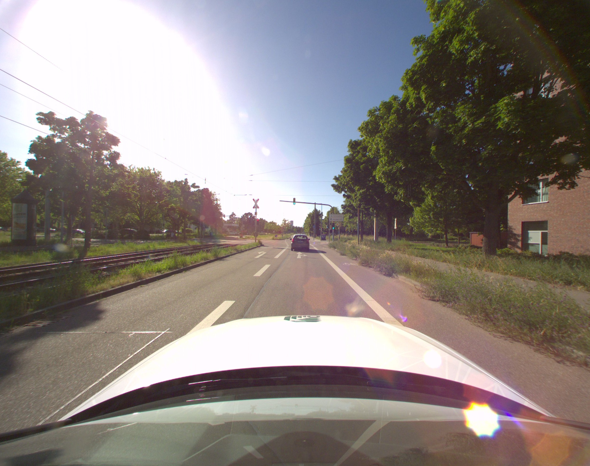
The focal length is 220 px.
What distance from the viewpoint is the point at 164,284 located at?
6.73 meters

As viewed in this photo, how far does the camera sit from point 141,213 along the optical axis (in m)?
50.5

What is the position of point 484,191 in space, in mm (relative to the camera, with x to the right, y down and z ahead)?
(9920, -2122, 11829)

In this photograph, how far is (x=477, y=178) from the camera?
24.9 ft

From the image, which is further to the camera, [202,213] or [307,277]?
[202,213]

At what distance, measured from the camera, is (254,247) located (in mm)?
22279

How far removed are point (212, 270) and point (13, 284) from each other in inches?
242

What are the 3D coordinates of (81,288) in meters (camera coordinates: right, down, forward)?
(-5.31, 1.36, 5.38)

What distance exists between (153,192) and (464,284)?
49261mm

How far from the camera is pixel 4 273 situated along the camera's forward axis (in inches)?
342

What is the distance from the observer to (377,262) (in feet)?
28.4

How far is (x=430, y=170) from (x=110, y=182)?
67.5ft

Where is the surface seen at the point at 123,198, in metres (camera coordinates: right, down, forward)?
(-13.44, -2.49, 16.83)

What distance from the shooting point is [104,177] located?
15.2 m

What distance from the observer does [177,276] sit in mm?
7864

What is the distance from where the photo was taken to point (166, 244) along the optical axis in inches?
898

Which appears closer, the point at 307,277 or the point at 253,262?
the point at 307,277

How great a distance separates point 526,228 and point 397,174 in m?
20.7

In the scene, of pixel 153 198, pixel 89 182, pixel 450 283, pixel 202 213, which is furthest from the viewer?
pixel 202 213

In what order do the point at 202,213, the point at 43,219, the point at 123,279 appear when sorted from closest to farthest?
1. the point at 123,279
2. the point at 43,219
3. the point at 202,213

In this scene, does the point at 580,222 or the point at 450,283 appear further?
the point at 580,222

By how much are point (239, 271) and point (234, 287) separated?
8.21 ft

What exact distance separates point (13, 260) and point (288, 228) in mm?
61722
